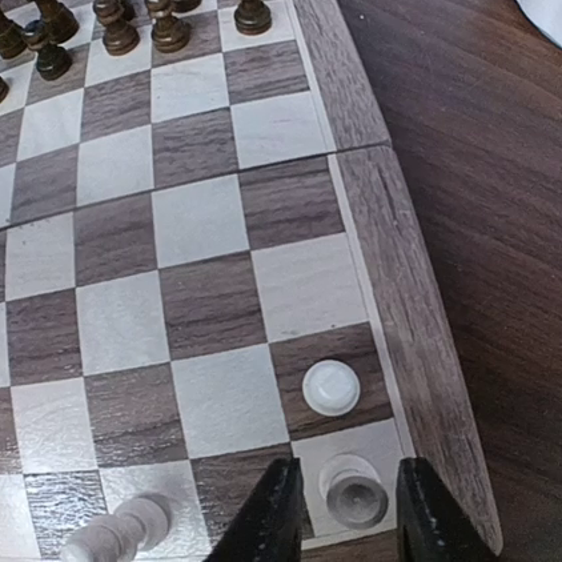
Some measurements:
> Which of the square wooden checkered chessboard located at (x=147, y=239) and the white pawn located at (x=139, y=525) is closer to the fingertips of the robot arm?
The white pawn.
